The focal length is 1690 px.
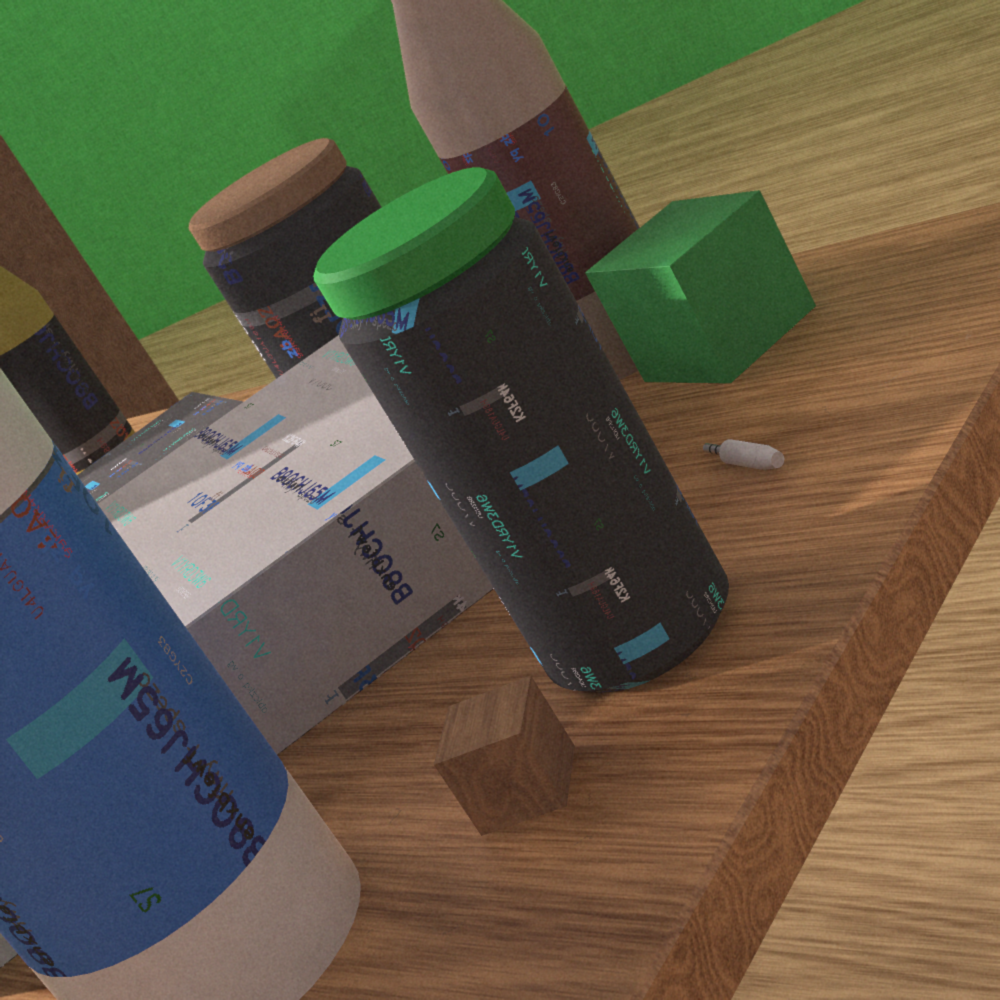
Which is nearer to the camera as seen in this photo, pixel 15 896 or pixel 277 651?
pixel 15 896

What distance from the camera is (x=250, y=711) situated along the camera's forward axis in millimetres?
577

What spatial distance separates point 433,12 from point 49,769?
366 millimetres

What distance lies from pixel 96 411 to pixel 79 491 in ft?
1.815

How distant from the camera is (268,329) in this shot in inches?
31.53

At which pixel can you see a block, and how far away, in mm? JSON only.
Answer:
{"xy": [702, 289], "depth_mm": 644}

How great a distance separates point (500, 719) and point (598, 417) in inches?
3.49

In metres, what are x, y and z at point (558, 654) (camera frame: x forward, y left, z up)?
(0.501, -0.017, -0.046)

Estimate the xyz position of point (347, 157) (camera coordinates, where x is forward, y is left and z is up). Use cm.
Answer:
(437.2, 39.5, 88.7)

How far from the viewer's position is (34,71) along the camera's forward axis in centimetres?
442.7

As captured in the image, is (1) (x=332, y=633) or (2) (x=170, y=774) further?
(1) (x=332, y=633)

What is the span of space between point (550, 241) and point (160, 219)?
4.054 metres

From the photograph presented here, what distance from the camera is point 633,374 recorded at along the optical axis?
714mm

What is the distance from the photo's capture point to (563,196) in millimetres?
684

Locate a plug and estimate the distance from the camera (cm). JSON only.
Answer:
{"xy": [746, 454], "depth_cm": 58.0}

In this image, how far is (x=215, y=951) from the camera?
443 mm

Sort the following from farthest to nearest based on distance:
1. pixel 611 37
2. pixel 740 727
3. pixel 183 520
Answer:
pixel 611 37 > pixel 183 520 > pixel 740 727

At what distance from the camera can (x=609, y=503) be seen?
1.562ft

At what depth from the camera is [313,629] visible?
22.88 inches
